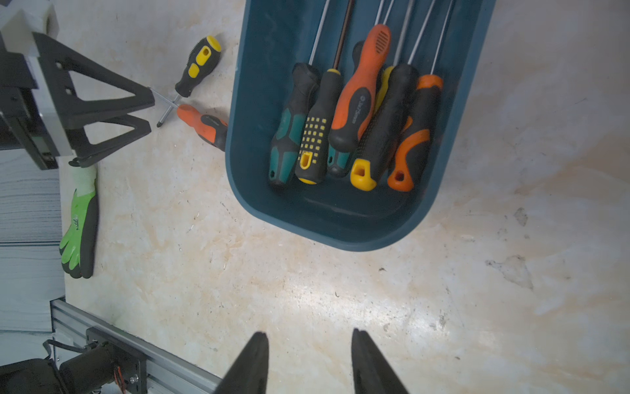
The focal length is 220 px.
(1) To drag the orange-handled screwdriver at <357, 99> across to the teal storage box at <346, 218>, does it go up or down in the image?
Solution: down
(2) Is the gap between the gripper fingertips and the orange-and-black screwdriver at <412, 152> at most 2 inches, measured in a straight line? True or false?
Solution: false
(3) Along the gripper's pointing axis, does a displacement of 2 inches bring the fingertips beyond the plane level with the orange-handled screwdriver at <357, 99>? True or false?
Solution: false
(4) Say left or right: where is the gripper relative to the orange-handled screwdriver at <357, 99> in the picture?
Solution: left
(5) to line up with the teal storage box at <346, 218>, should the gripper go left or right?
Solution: right
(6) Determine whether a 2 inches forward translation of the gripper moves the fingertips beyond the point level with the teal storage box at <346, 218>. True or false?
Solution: false
